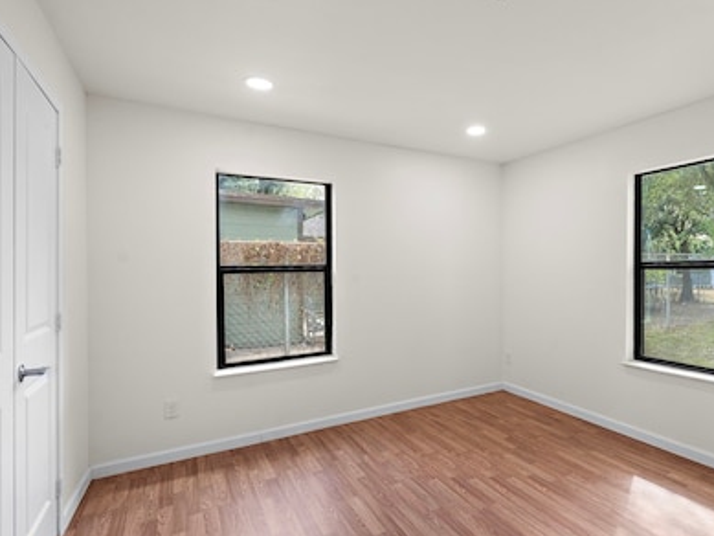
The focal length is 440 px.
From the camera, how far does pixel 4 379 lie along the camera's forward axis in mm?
1816

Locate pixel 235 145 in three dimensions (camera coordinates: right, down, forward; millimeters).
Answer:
(-854, -929, 3574)

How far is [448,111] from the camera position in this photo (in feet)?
10.4

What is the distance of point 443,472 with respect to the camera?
283 centimetres

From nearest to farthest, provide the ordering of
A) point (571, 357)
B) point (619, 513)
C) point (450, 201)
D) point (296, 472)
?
point (619, 513) < point (296, 472) < point (571, 357) < point (450, 201)

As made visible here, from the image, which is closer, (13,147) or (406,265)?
(13,147)

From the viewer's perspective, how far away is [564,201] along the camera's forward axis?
12.4 feet

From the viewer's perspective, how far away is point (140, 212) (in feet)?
10.9

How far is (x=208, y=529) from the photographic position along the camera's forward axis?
2480 mm

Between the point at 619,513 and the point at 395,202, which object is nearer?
the point at 619,513

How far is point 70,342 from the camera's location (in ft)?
9.14

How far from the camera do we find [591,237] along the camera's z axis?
3478 millimetres

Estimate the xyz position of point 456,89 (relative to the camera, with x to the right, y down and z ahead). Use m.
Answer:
(0.67, -1.17, 2.78)

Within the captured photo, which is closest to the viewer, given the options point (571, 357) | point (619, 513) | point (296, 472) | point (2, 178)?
point (2, 178)

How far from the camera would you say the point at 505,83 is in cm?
264

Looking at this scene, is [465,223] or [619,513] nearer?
[619,513]

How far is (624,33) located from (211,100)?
2.60 meters

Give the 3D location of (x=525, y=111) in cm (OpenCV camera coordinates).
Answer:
(127, -117, 306)

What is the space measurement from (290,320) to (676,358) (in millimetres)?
3064

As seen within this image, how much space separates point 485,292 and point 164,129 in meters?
3.17

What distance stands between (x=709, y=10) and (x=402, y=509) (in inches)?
116

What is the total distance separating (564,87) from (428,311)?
2369 millimetres

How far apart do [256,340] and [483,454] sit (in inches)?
77.6
